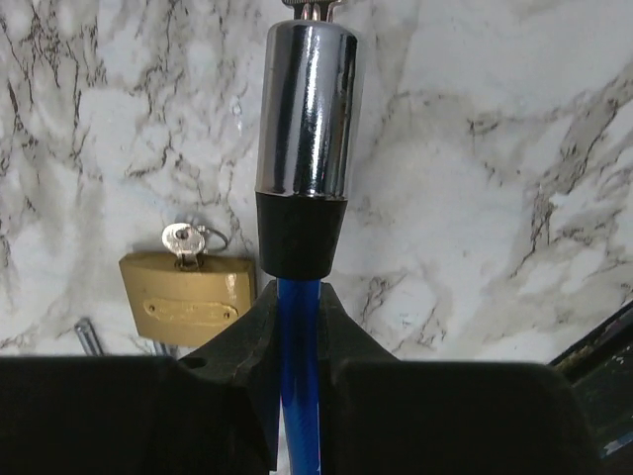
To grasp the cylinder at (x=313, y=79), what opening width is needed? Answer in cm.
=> 2.3 centimeters
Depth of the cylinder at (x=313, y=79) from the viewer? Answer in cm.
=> 8.4 centimeters
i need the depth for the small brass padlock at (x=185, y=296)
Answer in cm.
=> 19.3 centimeters
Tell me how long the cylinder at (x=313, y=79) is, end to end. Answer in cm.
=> 3.7 centimeters
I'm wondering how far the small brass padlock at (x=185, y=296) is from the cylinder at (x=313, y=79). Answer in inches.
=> 5.6 inches
